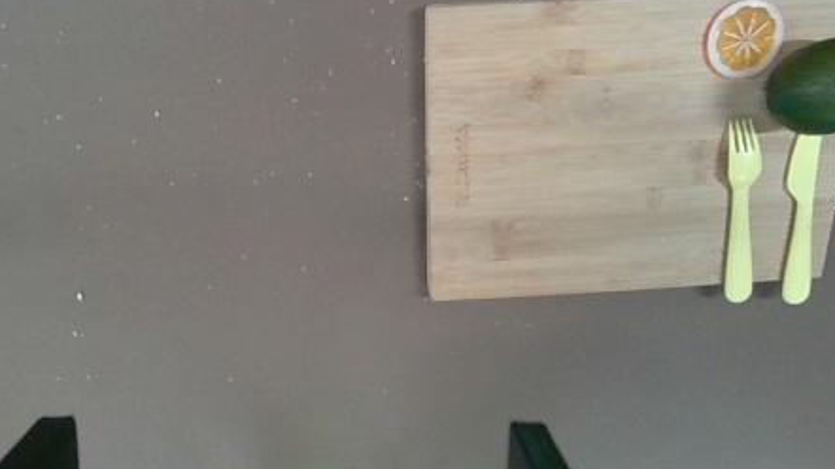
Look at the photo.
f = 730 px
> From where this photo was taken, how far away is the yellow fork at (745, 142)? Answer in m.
0.551 metres.
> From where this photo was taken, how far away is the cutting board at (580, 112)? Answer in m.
0.548 metres.
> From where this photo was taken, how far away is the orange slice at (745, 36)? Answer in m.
0.528 metres.
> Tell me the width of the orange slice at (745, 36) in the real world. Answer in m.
0.058 metres.
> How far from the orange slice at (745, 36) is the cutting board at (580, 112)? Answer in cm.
12.8 centimetres.
